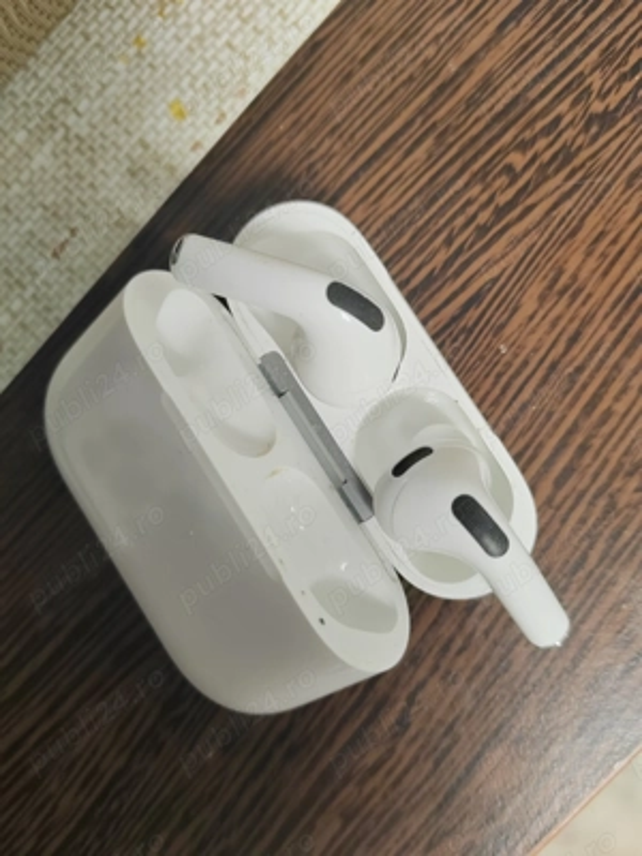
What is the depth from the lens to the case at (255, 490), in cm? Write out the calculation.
Opposite edges: (142, 271), (390, 668)
True size across the view ≈ 6.7 cm
Apparent size = √((390 - 142)² + (668 - 271)²) = 468 px
Focal length ≈ 670 px
Distance from the camera = focal length · true size / apparent size = 670 · 6.7 / 468 = 9.6 cm
